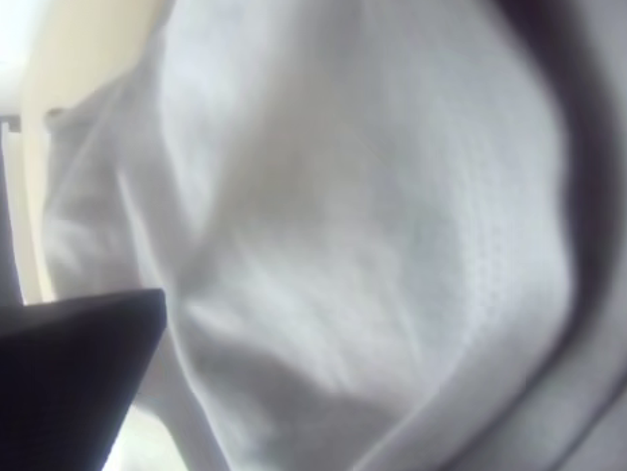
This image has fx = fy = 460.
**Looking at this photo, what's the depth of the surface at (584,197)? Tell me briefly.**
About 8.8 centimetres from the camera.

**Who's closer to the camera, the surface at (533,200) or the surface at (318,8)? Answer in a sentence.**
The surface at (533,200) is closest.

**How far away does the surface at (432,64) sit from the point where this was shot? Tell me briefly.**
Close to 11.0 centimetres.

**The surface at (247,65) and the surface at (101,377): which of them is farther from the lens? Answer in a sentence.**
The surface at (247,65) is further away.

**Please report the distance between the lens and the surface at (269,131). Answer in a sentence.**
The depth is 14.0 centimetres.

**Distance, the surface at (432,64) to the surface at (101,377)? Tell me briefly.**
Approximately 10.5 centimetres.

